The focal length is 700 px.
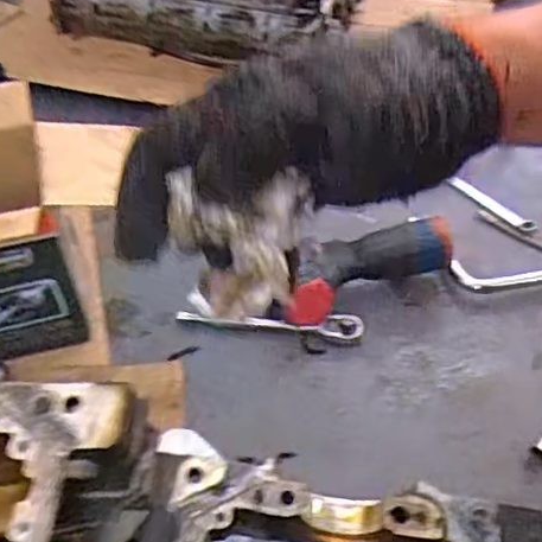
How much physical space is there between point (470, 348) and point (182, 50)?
67.5cm

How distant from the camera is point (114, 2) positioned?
108.3cm

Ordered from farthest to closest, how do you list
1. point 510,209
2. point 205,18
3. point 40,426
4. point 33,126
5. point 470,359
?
point 205,18 > point 510,209 > point 470,359 > point 33,126 > point 40,426

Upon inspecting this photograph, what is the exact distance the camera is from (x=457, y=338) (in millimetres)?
745

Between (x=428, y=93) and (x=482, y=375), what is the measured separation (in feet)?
1.748

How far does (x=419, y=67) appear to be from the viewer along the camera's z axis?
236mm

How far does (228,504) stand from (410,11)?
36.35 inches

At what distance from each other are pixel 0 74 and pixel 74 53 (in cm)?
14.5

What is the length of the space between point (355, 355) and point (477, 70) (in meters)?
0.504

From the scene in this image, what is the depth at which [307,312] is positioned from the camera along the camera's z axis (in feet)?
2.422

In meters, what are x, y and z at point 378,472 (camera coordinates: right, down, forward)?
(0.100, 0.186, 0.660)

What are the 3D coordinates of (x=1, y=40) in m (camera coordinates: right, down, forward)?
(-0.429, -0.367, 1.111)

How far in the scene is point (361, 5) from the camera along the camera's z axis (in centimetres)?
111.3

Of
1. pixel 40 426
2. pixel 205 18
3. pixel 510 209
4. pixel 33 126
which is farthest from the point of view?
pixel 205 18

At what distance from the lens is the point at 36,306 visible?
2.253ft

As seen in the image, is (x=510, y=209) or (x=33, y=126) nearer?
(x=33, y=126)

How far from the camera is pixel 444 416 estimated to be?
0.693 metres

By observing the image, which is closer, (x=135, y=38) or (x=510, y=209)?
(x=510, y=209)

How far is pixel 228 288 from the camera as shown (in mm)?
298

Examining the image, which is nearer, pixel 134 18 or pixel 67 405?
pixel 67 405

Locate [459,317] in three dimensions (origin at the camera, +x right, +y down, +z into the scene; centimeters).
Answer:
(20.3, 5.0, 75.6)

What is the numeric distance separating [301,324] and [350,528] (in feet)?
0.795

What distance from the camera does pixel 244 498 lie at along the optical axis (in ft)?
1.723
